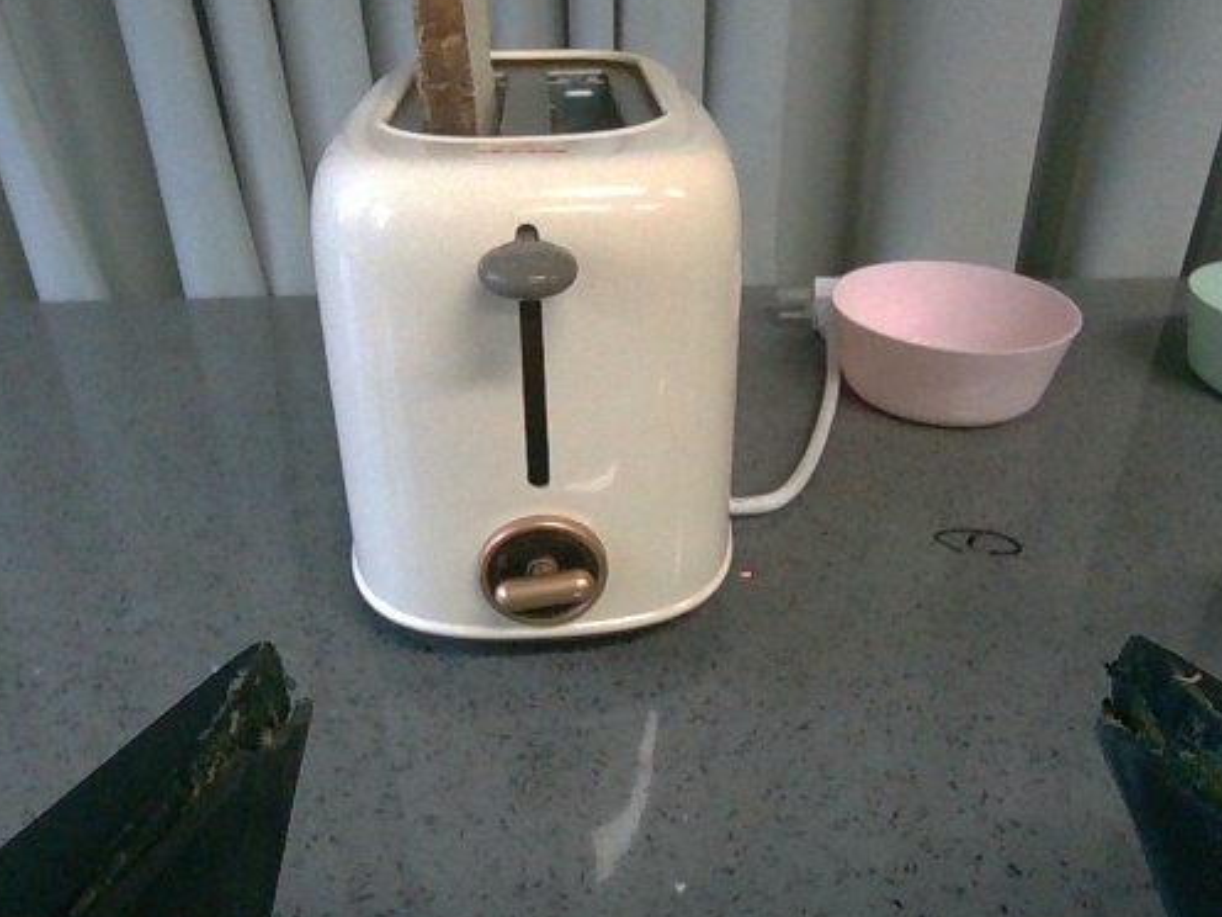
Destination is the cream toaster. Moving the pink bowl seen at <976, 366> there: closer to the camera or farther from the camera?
Closer
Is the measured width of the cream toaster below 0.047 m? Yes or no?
No
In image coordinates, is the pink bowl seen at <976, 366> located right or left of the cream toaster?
Right
